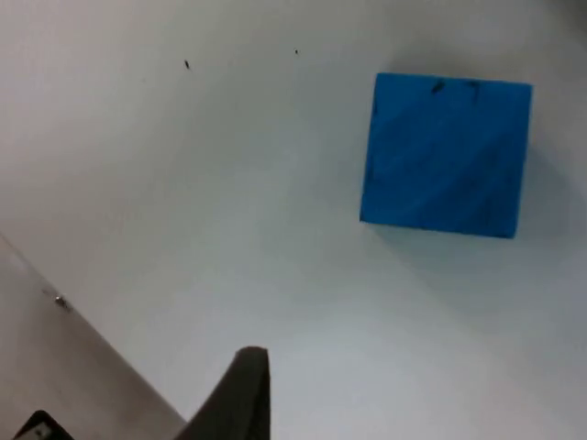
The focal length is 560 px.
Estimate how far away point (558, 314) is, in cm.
21.6
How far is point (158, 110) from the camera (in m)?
0.238
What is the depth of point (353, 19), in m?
0.226
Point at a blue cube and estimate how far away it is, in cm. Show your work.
Location: (449, 137)
Opposite edges: (368, 144), (523, 162)
Apparent span = sqrt((523 - 368)**2 + (162 - 144)**2) = 156 px
Real span ~ 4.7 cm
Distance from the camera = focal length * real span / apparent span = 560 * 4.7 / 156 = 16.9 cm
